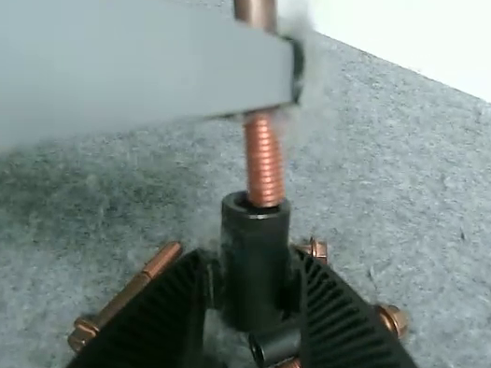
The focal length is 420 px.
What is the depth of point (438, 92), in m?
0.43
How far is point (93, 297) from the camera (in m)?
0.21
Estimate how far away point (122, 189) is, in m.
0.27
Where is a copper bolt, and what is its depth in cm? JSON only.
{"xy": [88, 328], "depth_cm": 19.0}
